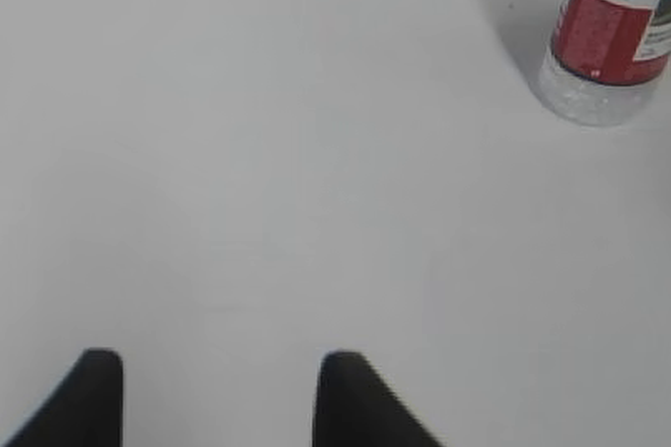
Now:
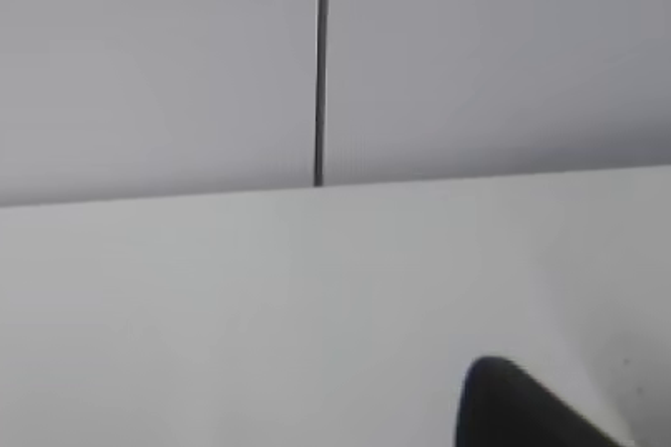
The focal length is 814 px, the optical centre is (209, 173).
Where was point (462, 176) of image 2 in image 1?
out of view
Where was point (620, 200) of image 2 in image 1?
out of view
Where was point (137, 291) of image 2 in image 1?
out of view
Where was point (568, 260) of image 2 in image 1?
out of view
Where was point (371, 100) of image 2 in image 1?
out of view
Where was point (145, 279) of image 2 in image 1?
out of view
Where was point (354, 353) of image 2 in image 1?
out of view
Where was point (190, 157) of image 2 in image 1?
out of view
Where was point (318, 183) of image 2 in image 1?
out of view
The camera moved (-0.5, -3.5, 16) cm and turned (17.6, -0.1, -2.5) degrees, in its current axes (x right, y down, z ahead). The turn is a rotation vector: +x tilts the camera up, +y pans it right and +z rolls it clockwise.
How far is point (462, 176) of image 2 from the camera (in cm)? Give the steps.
In image 1: out of view, so can't triangulate
Depth by eye ≈ 61.6 cm
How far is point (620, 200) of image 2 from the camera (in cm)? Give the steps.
In image 1: out of view, so can't triangulate
Depth by eye ≈ 56.3 cm
